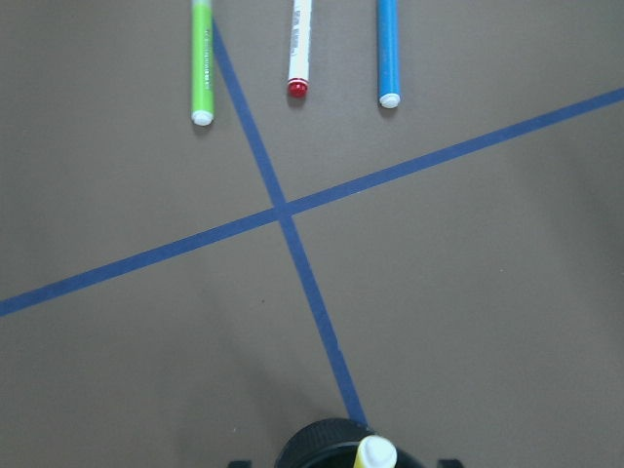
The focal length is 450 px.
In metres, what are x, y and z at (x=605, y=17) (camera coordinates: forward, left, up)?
(0.384, -0.251, 0.187)

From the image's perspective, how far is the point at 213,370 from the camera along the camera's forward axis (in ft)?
0.99

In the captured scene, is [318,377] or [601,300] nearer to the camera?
[318,377]

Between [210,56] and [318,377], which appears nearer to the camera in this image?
[318,377]

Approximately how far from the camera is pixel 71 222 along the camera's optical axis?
32.0 centimetres

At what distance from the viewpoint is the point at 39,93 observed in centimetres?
34.3

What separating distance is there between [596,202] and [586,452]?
0.585 ft

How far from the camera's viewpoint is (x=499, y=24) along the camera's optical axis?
0.38 m

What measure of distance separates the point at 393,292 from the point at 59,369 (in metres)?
0.23

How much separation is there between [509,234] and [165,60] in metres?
0.29

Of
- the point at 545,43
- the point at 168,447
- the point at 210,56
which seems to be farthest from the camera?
the point at 545,43

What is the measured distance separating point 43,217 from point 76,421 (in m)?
0.14

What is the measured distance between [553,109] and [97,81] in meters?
0.36

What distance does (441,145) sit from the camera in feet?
1.14

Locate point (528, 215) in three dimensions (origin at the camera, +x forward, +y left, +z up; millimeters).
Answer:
(337, -162, 15)

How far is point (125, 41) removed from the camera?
0.36m

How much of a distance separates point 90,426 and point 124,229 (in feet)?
0.43

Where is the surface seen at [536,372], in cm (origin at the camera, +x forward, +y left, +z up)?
(31.0, -15.4, -9.4)

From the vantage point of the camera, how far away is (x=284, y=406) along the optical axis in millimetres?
297

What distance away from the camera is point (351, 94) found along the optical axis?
356mm

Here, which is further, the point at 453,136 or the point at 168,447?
the point at 453,136

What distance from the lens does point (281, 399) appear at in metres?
0.30

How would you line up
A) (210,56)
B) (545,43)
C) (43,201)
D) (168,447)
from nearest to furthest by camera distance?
(168,447) < (43,201) < (210,56) < (545,43)
